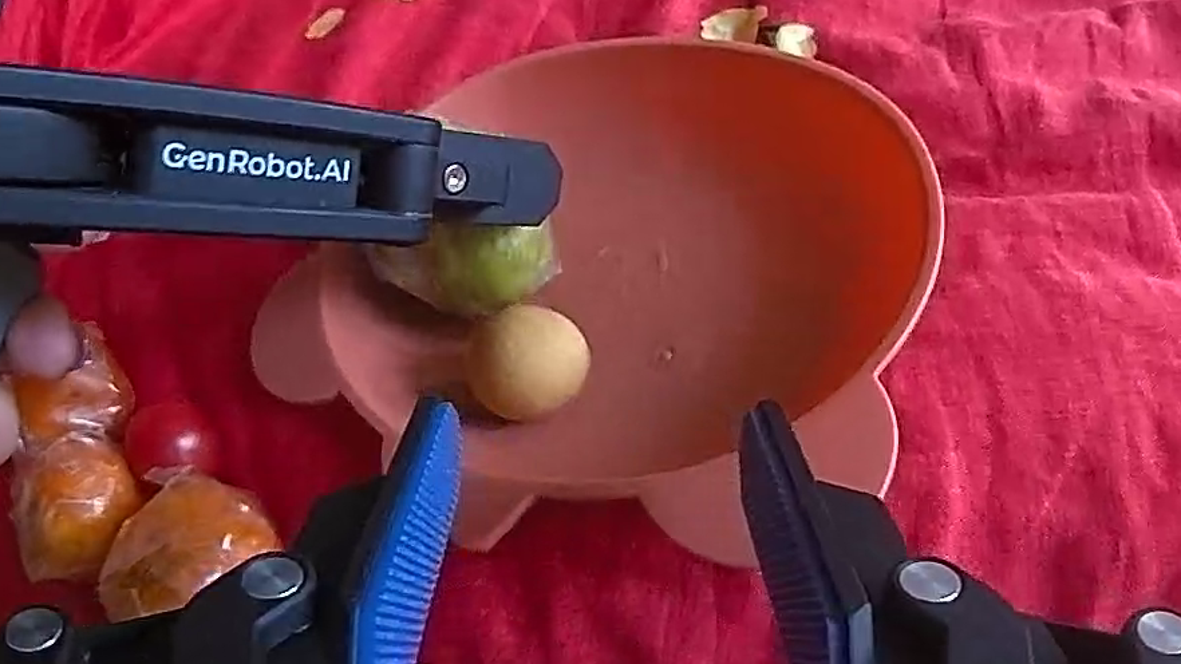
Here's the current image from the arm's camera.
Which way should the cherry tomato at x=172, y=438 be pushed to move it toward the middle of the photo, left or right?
Right.
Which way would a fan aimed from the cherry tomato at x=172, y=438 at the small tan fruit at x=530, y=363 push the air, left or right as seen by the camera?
Right.
